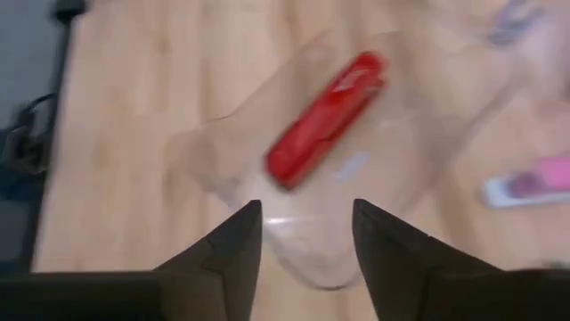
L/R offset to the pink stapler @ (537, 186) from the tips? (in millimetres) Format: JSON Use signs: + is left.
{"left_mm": -199}

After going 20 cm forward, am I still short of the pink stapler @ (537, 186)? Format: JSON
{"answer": false}

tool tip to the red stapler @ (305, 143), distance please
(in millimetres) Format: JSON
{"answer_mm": 180}

